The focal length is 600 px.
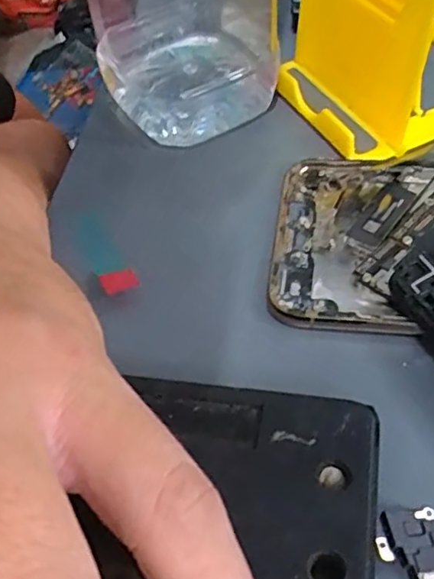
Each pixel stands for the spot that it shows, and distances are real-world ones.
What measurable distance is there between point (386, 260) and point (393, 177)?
4.0cm

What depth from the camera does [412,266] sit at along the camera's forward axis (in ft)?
0.55

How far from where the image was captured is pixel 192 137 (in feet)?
0.76

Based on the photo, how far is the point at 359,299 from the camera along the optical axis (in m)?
0.17

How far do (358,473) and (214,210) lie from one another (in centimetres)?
11.1

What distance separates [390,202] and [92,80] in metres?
0.71

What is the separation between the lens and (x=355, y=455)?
0.420 feet

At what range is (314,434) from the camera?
13.3 centimetres

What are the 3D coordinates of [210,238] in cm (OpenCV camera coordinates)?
(-0.2, -1.6, 19.9)

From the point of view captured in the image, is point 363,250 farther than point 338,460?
Yes

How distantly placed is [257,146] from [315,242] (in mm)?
55

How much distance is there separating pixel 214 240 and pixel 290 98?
76mm

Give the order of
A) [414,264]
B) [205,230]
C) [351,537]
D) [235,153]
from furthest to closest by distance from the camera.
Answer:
1. [235,153]
2. [205,230]
3. [414,264]
4. [351,537]

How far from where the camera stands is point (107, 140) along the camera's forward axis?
239 millimetres

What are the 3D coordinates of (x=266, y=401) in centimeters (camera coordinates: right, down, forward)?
(1.2, 2.7, 14.0)

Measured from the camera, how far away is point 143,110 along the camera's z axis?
0.23m

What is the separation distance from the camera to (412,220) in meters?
0.18

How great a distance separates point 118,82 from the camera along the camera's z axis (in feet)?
0.76

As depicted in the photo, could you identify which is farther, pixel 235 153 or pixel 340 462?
pixel 235 153

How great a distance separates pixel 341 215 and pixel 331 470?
0.10 m

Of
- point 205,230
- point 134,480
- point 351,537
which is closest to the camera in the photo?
point 134,480

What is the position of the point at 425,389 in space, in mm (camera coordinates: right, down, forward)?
(56, 27, 157)
